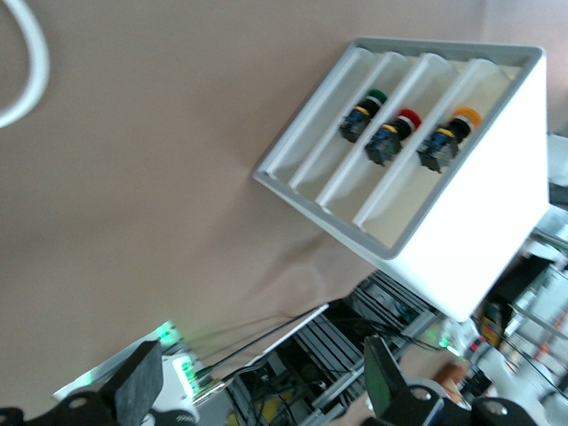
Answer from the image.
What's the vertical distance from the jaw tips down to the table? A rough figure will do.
14 inches

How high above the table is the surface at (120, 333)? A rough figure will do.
0 inches

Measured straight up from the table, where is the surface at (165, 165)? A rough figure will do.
0 inches

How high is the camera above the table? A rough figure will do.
18 inches

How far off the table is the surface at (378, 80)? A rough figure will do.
4 inches

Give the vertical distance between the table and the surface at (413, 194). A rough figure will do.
9 inches

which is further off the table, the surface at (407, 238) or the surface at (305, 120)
the surface at (407, 238)

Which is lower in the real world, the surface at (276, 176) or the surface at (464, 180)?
the surface at (276, 176)

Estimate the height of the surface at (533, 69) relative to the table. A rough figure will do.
11 inches

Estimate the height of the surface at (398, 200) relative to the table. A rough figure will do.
9 inches

